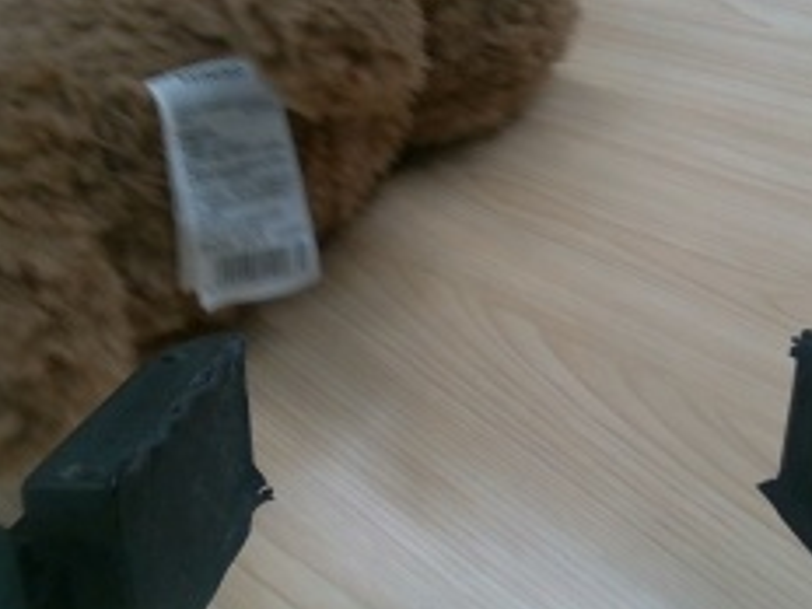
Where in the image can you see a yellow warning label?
not in frame
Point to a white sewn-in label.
(232, 180)
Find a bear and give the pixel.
(64, 176)
